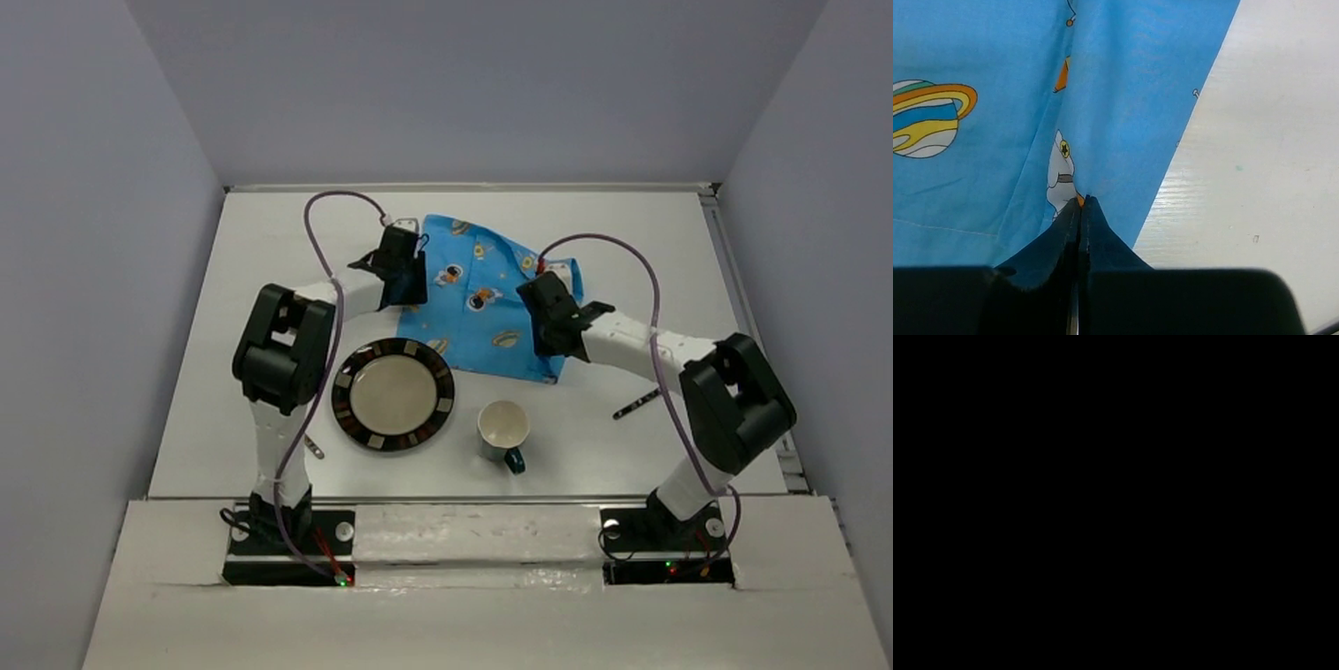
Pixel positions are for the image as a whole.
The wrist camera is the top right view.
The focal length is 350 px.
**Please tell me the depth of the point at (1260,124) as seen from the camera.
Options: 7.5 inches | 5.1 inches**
7.5 inches

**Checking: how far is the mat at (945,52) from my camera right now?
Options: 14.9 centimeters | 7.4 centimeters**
14.9 centimeters

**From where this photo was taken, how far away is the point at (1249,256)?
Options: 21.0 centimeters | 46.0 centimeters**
21.0 centimeters

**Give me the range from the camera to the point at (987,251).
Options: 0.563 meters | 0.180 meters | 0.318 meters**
0.180 meters

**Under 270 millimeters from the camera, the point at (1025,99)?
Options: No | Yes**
Yes

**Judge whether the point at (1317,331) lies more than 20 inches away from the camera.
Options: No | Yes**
No

